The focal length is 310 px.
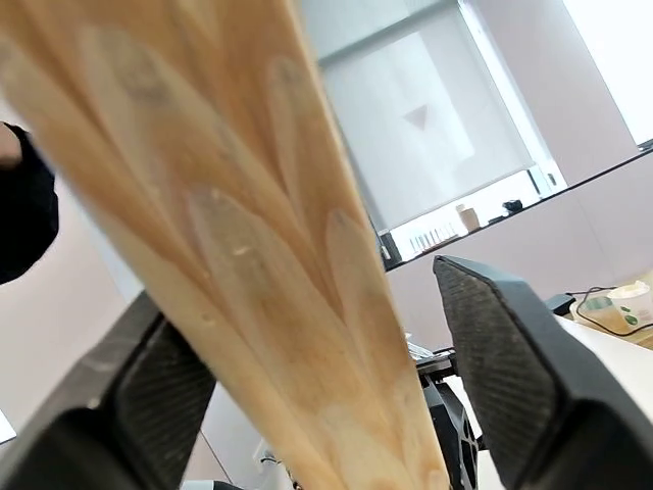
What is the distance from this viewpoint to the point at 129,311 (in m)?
0.066

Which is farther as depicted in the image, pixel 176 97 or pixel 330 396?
pixel 330 396

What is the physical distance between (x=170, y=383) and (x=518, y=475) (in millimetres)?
75

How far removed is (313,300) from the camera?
0.065 m

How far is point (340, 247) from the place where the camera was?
6.5cm

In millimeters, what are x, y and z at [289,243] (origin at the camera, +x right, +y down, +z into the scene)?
(-9, -2, 62)

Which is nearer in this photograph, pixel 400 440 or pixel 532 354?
pixel 532 354

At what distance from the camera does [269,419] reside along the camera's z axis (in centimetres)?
7.2

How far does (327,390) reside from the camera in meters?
0.072

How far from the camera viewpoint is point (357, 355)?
0.071 metres

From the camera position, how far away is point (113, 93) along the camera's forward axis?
0.051 m

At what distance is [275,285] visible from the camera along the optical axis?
0.063 meters

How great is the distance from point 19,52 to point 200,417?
3.00 inches

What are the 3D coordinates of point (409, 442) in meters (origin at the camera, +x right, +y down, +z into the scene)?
(0.020, 0.050, 0.081)

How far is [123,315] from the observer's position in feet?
0.214

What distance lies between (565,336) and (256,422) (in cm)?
6.8

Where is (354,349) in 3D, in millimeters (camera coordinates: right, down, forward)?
(5, 22, 70)

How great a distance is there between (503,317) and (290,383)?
0.049m

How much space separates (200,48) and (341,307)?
54 millimetres
